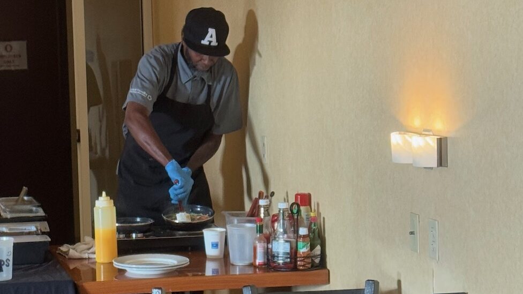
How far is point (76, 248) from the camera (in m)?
3.324
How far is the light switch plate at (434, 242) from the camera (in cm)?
235.5
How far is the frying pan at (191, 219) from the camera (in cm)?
355.9
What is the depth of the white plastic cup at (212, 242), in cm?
325.0
